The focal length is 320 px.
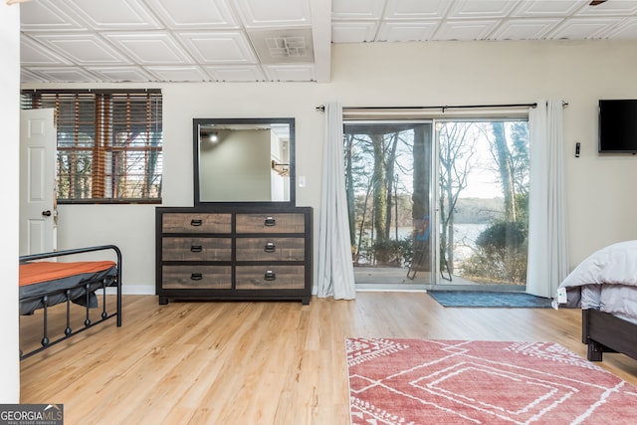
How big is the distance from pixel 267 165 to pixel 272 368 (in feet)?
7.42

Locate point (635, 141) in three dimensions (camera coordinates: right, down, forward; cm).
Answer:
(331, -74, 338)

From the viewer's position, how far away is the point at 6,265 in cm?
126

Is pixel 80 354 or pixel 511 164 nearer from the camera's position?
pixel 80 354

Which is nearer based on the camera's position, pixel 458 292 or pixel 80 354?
pixel 80 354

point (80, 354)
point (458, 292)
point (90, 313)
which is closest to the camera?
point (80, 354)

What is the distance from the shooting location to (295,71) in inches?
135

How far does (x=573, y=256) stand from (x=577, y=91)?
181cm

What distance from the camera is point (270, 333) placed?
95.9 inches

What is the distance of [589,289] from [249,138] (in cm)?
318

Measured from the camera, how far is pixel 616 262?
5.94 ft

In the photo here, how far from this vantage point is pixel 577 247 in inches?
139

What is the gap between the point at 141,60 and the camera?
3254 mm

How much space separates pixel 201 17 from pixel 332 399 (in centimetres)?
288

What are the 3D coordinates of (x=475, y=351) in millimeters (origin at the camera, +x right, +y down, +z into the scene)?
(1020, 907, 2107)

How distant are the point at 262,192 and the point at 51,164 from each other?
2271 mm

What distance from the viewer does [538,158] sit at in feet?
11.4

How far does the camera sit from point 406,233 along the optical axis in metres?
3.85

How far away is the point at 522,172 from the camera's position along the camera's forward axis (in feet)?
12.3

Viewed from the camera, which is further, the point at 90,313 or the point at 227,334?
the point at 90,313

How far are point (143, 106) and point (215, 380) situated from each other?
3.26 m

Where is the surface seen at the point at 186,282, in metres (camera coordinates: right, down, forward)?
(-1.32, 0.70, 3.24)

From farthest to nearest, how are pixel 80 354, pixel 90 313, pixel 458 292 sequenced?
pixel 458 292, pixel 90 313, pixel 80 354
